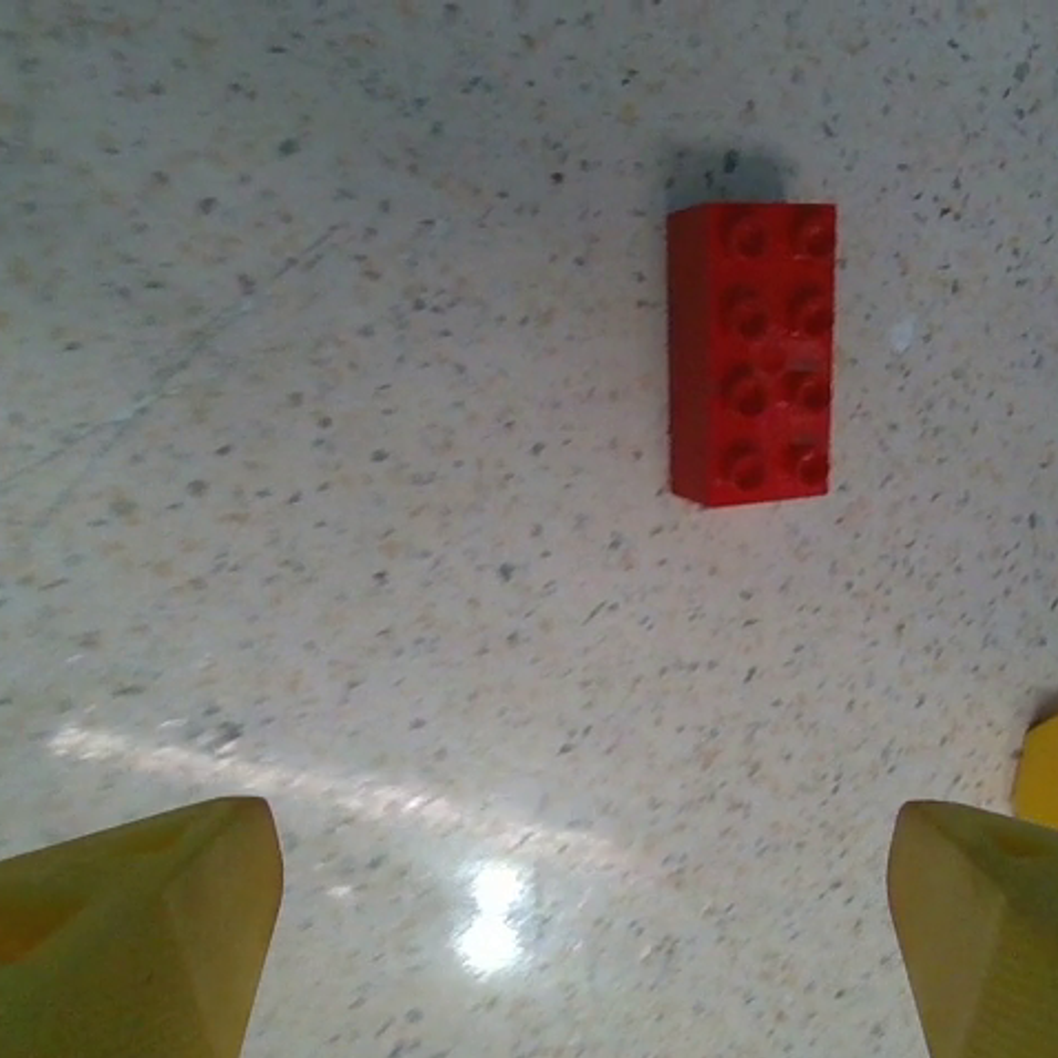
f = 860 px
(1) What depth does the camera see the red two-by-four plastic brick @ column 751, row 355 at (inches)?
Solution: Maybe 7.2 inches.
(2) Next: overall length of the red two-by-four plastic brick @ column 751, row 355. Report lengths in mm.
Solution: Estimated 63 millimeters.
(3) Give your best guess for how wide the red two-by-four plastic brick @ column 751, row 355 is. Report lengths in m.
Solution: Roughly 0.036 meters.
